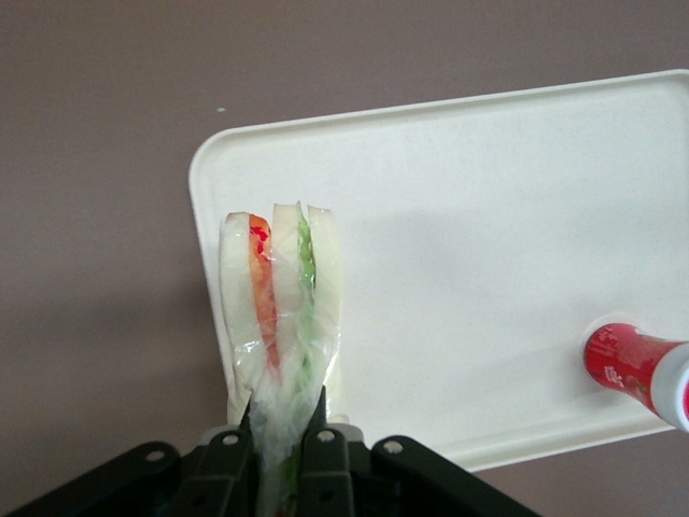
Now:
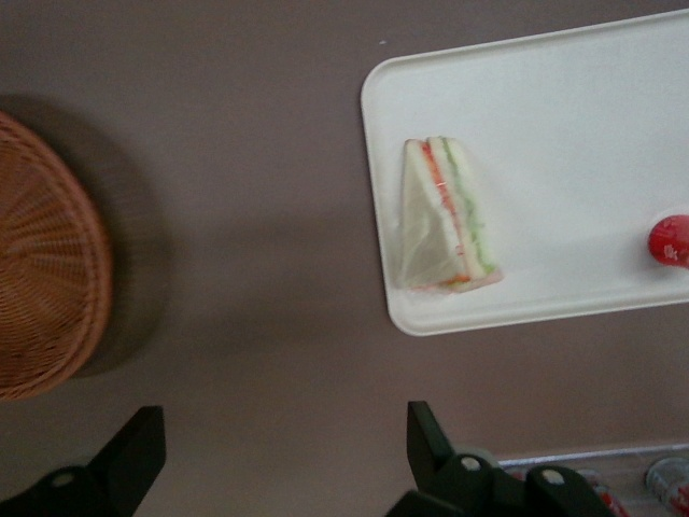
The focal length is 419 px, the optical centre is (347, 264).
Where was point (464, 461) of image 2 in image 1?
on the gripper
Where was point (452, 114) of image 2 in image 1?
[319, 200]
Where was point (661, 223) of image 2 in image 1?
[596, 335]
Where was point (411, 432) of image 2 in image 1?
on the gripper
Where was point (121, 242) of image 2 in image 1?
out of view
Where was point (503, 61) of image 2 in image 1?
[380, 135]
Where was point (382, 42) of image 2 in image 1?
[220, 109]
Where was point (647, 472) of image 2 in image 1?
out of view
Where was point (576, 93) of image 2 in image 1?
[475, 174]
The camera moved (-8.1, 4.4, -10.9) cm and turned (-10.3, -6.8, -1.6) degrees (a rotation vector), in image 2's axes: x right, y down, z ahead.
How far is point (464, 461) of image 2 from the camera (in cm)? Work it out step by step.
In image 1: it moves with the camera, so can't triangulate
Depth: about 10.5 cm
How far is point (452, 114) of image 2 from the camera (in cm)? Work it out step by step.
In image 1: (319, 200)
Lens distortion: small
Without the rotation = (319, 200) rotated by (10.3, 6.8, 1.6) degrees = (372, 120)
Shift in x = 372 - 452 = -80 px
Pixels from centre = 372 - 347 = 25 px
Depth = (focal length * move right - pixels from centre * move ahead) / shift = (419 * (-8.1) - 25 * (-10.9)) / (-80) = (-3393.9 - (-272.5)) / (-80) = -3121.4 / (-80) = 39.0 cm
